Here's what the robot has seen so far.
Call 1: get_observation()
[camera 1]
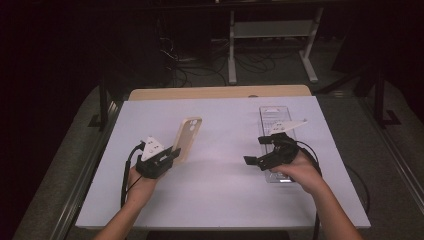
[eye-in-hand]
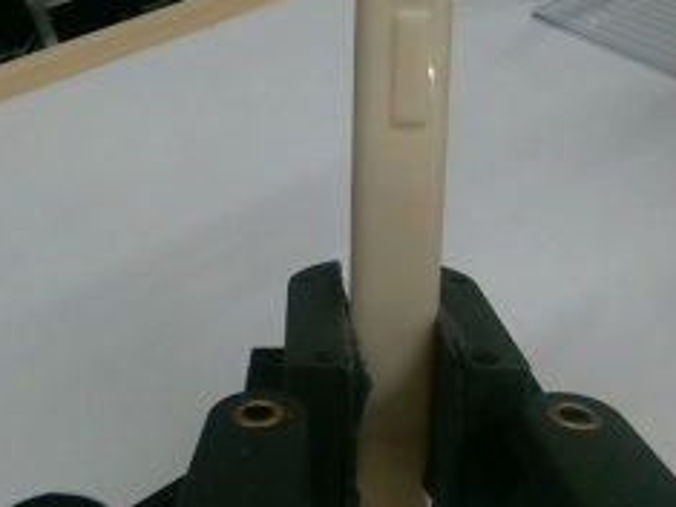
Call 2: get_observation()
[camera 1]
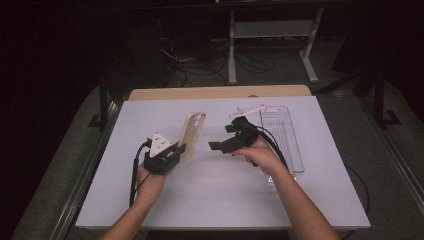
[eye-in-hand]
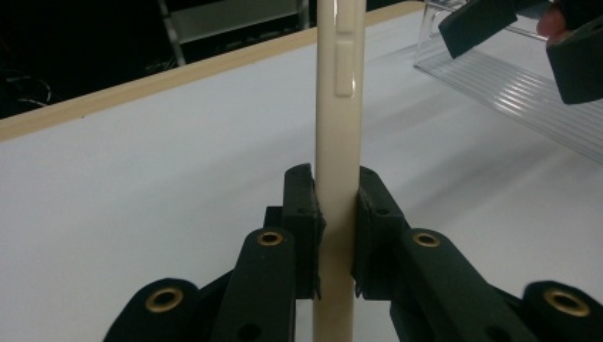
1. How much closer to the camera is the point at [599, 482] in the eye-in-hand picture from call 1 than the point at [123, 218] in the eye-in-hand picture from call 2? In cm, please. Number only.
17.1
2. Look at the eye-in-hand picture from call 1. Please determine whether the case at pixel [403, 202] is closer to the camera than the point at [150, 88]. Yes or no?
Yes.
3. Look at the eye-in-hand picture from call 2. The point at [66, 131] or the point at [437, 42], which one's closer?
point at [66, 131]
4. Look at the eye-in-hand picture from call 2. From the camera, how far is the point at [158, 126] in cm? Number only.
31.1
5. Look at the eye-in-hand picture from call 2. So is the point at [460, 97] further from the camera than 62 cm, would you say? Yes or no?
No.
